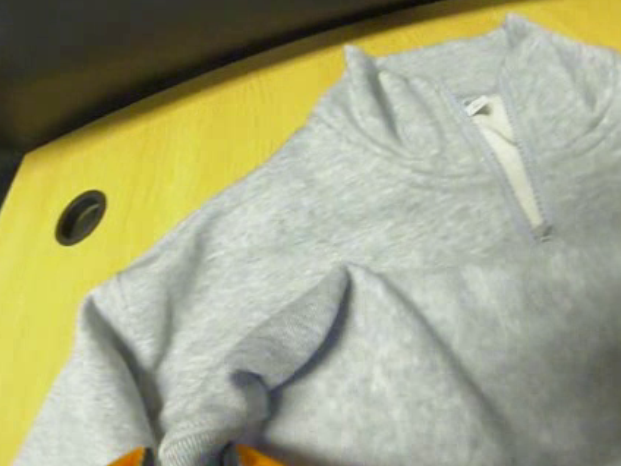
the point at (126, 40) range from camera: 32.1 cm.
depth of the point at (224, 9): 32.1 cm.
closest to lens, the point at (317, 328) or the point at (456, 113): The point at (317, 328).
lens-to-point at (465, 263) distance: 20.0 cm.
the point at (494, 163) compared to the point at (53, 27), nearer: The point at (494, 163).
